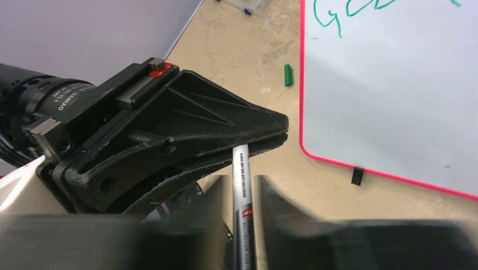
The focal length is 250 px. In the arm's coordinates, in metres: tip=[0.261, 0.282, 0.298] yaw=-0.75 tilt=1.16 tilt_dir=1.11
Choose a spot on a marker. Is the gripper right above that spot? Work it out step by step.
Marker: at (243, 219)
Where the gripper would land: (339, 194)
Gap right in the image ≈ 0.020 m (measured in the arm's xy plane; from this camera angle, the point appears left of the landing spot)
Gap up in the image ≈ -0.020 m
Image right, in the arm's axes = (cos(yaw), sin(yaw)) = (cos(-0.75), sin(-0.75)) = (0.732, -0.682)
Image up, in the arm's axes = (-sin(yaw), cos(yaw)) = (0.682, 0.732)
Move = gap right · image right + gap up · image up = 0.020 · (0.732, -0.682) + (-0.020) · (0.682, 0.732) = (0.001, -0.028) m
Target = tip + move = (0.261, 0.282) + (0.001, -0.028) = (0.262, 0.254) m
Distance to move = √(0.001² + (-0.028)²) = 0.028 m
Lined up (within 0.02 m)? 0.028 ≥ 0.02, so no
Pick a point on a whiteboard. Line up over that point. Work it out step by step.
Whiteboard: at (389, 55)
Where the gripper would land: (339, 194)
Gap right in the image ≈ 0.092 m
Gap up in the image ≈ 0.146 m
Image right, in the arm's axes = (cos(yaw), sin(yaw)) = (cos(-0.75), sin(-0.75)) = (0.732, -0.682)
Image up, in the arm's axes = (-sin(yaw), cos(yaw)) = (0.682, 0.732)
Move = gap right · image right + gap up · image up = 0.092 · (0.732, -0.682) + 0.146 · (0.682, 0.732) = (0.167, 0.044) m
Target = tip + move = (0.261, 0.282) + (0.167, 0.044) = (0.428, 0.326) m
Distance to move = √(0.167² + 0.044²) = 0.173 m
Lined up before the move (within 0.02 m)? 0.173 ≥ 0.02, so no
